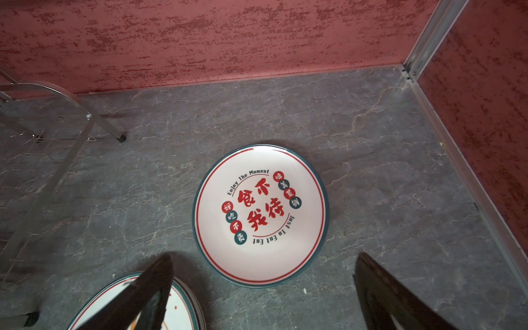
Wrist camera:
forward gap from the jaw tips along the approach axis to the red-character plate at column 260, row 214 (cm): 16.4
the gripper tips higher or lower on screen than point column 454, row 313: higher
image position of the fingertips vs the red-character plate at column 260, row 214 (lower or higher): lower
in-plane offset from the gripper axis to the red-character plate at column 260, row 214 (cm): 0.2 to the right, 11.5 down
